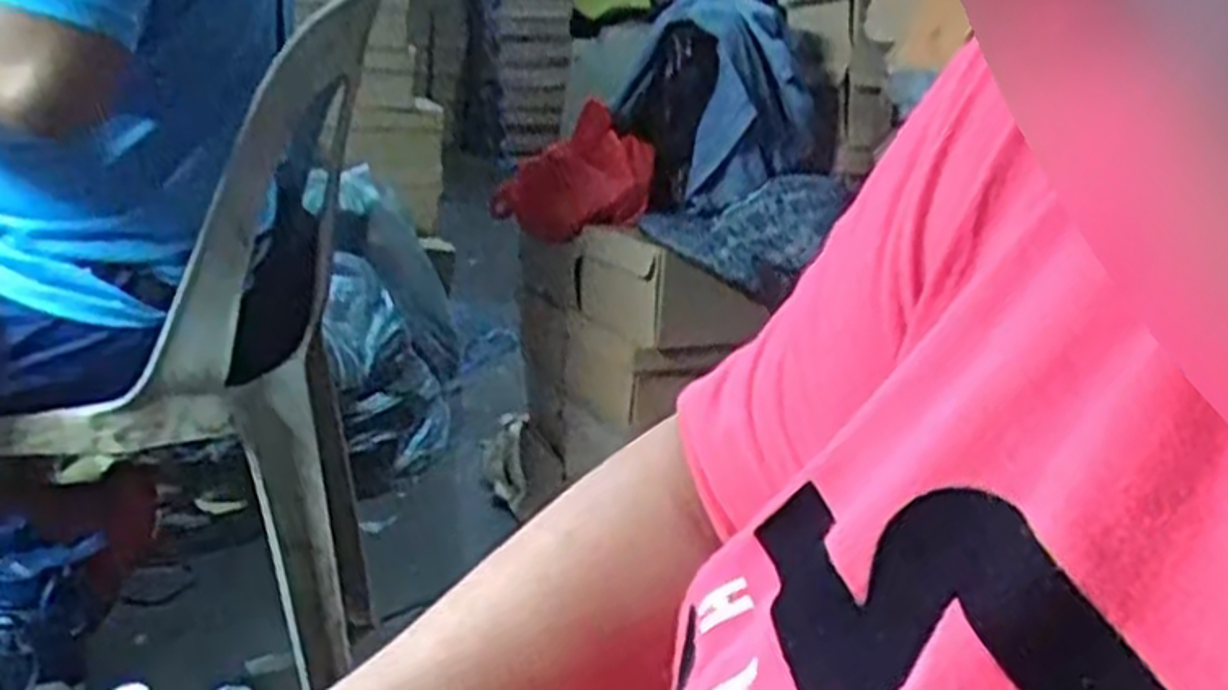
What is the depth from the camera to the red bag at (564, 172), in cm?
122.8
